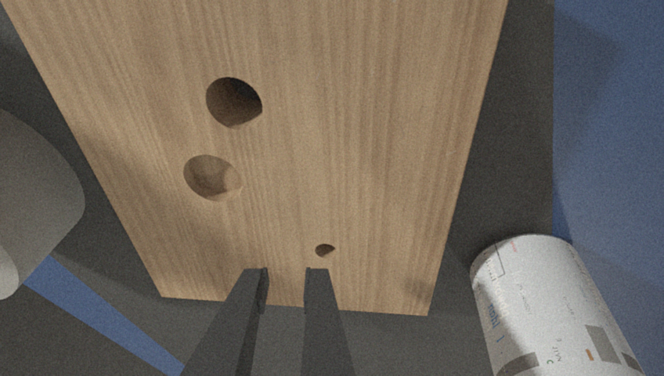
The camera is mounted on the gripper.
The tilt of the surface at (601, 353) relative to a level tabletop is 90 deg.
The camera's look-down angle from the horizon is 50 deg.
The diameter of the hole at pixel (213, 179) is 2.4 centimetres.
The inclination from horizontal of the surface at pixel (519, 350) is 90 deg.
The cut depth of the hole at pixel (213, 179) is 0.7 centimetres.
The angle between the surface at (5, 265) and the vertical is 90 deg.
